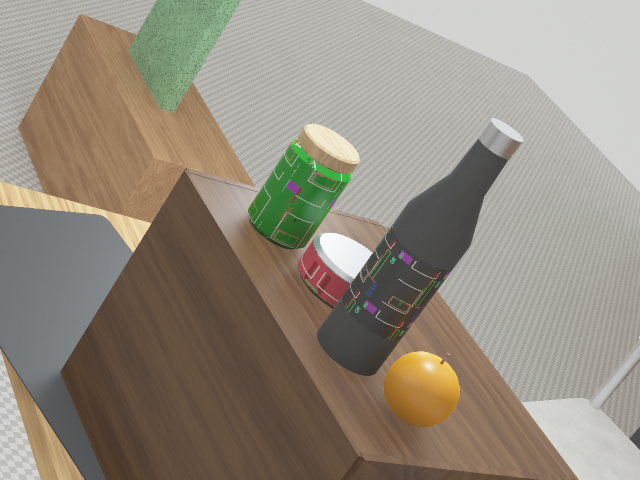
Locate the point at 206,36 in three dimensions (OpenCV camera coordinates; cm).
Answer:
(-26.0, -46.7, 298.5)

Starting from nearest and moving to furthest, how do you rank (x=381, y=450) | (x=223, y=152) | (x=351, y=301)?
1. (x=381, y=450)
2. (x=351, y=301)
3. (x=223, y=152)

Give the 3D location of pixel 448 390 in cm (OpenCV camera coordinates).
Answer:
(10.0, 11.7, 101.4)

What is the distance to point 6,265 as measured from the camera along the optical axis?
1.397 meters

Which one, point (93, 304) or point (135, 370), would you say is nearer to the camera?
point (135, 370)

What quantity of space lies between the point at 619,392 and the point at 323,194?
3317mm

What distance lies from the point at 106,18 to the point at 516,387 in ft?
6.153

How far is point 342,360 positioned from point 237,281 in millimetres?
120

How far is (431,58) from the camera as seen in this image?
658.2 centimetres

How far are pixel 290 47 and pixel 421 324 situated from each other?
4261mm

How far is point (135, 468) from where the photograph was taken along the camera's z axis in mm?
1165

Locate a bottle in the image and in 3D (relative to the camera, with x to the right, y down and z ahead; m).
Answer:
(414, 257), at (0.074, 0.014, 1.013)

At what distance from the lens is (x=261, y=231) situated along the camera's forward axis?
1168mm

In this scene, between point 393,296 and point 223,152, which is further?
point 223,152

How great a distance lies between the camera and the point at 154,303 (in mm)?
1193

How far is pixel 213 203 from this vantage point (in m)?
1.174

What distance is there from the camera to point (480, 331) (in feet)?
13.248

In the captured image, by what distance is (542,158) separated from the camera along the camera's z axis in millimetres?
6188
